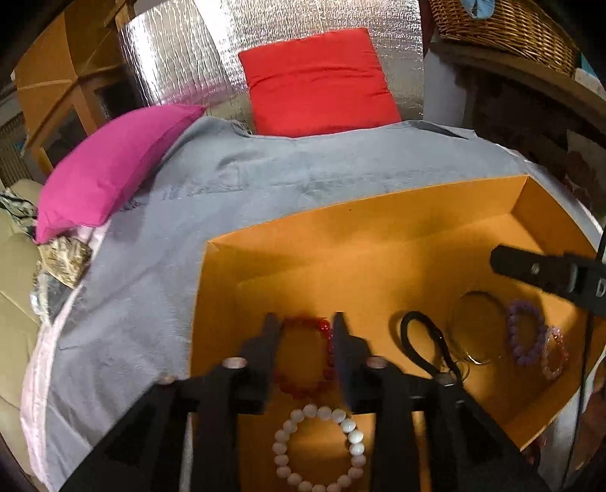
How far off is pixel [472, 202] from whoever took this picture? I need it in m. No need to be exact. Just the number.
0.19
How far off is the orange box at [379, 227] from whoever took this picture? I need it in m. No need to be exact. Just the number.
0.20
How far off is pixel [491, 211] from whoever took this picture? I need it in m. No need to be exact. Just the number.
0.20
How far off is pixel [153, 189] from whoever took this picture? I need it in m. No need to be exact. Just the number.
0.35
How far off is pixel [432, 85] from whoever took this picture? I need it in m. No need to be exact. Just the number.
0.59
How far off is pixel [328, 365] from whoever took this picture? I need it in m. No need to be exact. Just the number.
0.15
